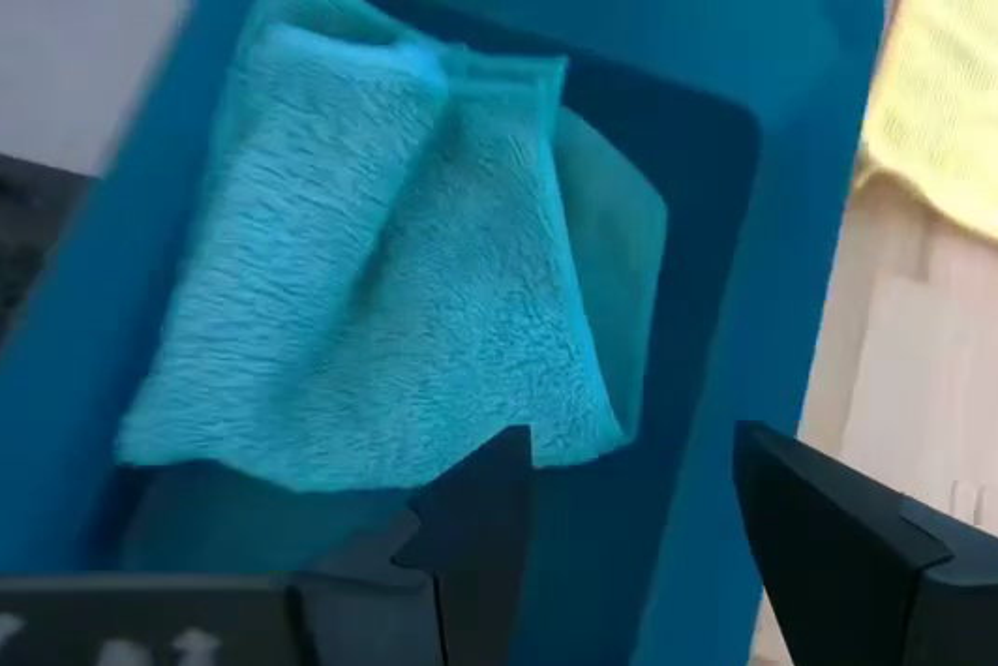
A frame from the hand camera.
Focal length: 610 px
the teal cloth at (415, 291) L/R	Left.
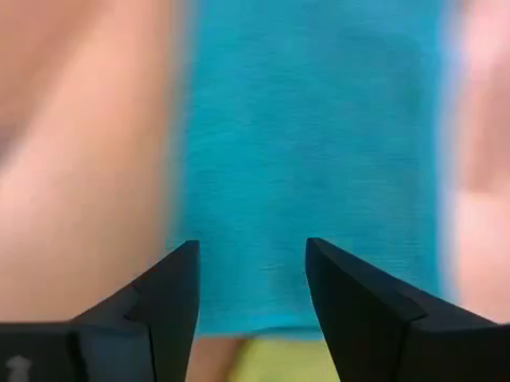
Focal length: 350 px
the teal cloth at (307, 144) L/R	Right.
